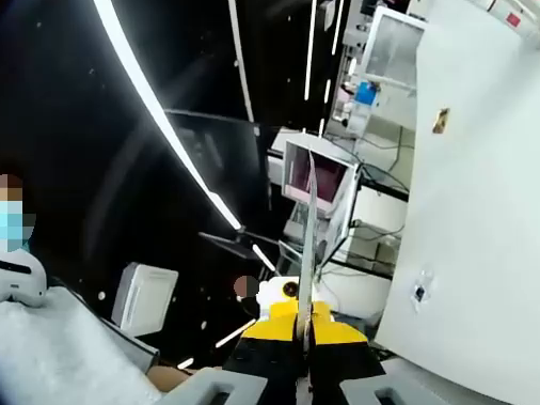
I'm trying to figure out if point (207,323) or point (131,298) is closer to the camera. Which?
point (131,298)
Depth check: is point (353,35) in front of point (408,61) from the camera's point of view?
No
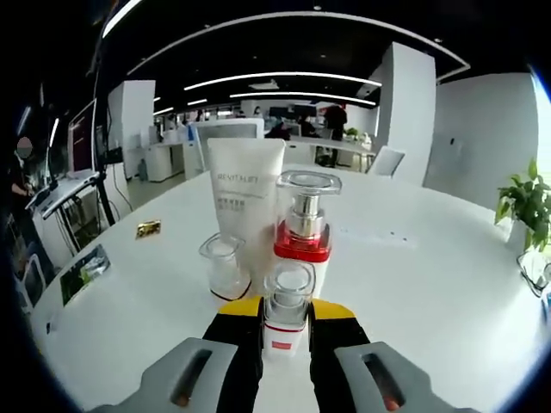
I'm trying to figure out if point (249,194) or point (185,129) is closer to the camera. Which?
point (249,194)
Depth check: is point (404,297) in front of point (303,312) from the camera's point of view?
No
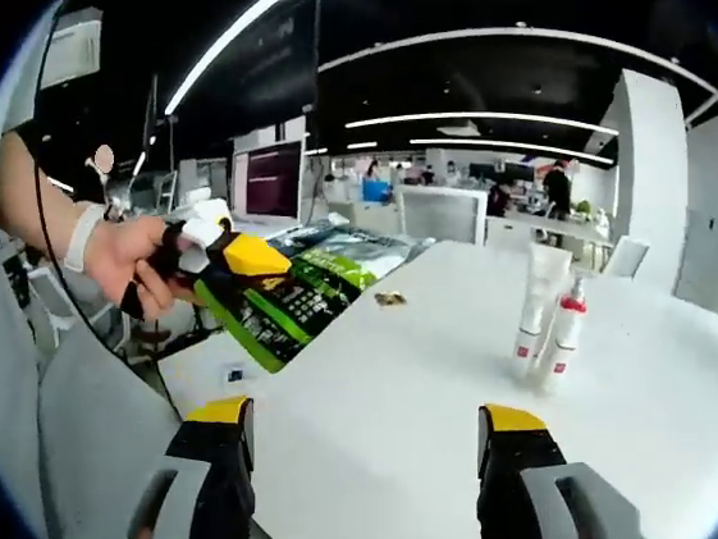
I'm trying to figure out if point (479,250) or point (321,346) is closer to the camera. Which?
point (321,346)
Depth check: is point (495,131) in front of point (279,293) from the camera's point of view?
No
